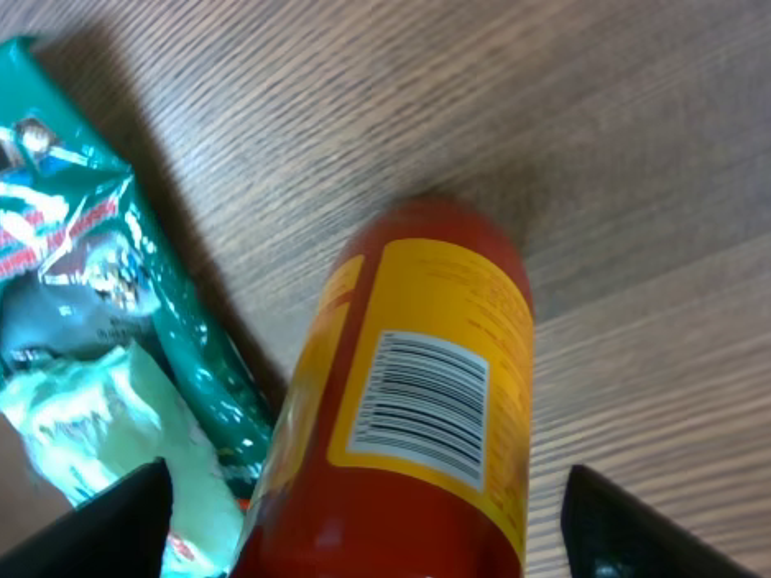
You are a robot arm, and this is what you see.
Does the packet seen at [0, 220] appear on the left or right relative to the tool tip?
left
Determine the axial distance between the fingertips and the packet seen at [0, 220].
about 4 in
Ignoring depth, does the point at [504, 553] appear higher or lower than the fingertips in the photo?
lower
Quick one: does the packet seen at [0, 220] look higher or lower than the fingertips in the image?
higher
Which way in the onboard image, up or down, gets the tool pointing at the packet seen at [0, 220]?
up
